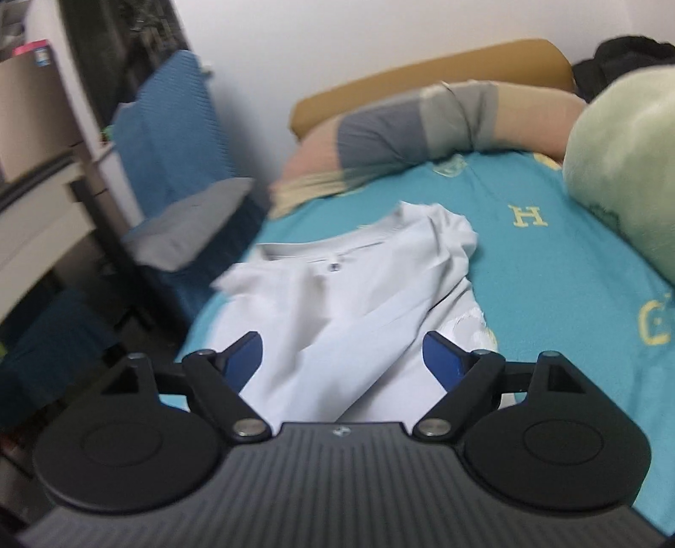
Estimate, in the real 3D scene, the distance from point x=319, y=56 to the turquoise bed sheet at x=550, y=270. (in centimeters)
Looks like 93.9 cm.
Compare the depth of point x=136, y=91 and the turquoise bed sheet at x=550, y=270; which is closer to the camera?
The turquoise bed sheet at x=550, y=270 is the nearer one.
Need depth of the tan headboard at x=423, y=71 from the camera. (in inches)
Close to 28.2 in.
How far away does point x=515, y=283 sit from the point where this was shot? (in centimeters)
Approximately 24.8 cm.
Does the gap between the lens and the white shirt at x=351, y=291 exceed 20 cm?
Yes.
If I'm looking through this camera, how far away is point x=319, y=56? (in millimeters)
About 828 mm from the camera.
